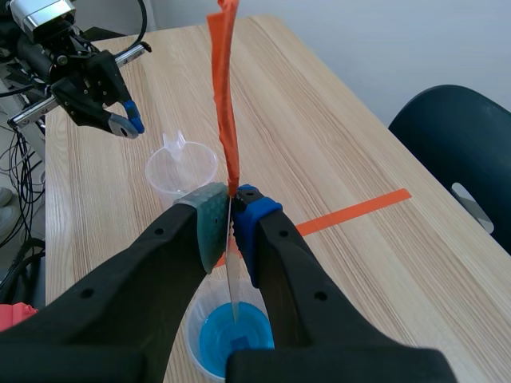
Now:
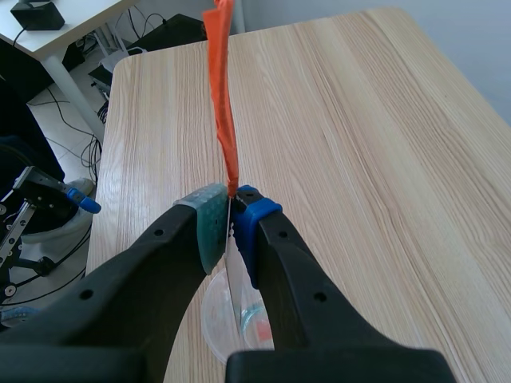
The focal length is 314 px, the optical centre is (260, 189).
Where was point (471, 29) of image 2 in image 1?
[328, 33]
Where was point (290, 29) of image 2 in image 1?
[196, 30]
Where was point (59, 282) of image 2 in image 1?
out of view
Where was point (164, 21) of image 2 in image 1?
[81, 32]
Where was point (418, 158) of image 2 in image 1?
[288, 103]
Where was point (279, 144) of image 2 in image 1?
[192, 101]
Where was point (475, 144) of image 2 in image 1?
[323, 93]
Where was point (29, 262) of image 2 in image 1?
out of view
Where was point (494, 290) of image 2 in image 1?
[333, 166]
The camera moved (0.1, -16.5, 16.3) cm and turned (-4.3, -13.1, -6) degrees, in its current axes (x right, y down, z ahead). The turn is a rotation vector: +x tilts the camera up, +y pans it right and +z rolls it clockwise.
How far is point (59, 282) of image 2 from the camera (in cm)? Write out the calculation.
In image 1: out of view, so can't triangulate
Depth by eye ≈ 113.9 cm
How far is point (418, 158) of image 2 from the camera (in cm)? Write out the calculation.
In image 1: (288, 103)
Lens distortion: small
Corrected for the turn = (288, 103) rotated by (4.3, 13.1, 6) degrees = (376, 79)
Parallax in y = 79 − 158 = -79 px
Pixels from centre = 79 − 189 = -110 px
Depth = (focal length × move down − pixels from centre × move ahead) ÷ parallax = (314 × (-16.5) − (-110) × 16.3) ÷ (-79) = (-5181 − (-1793)) ÷ (-79) = -3388 ÷ (-79) = 42.9 cm
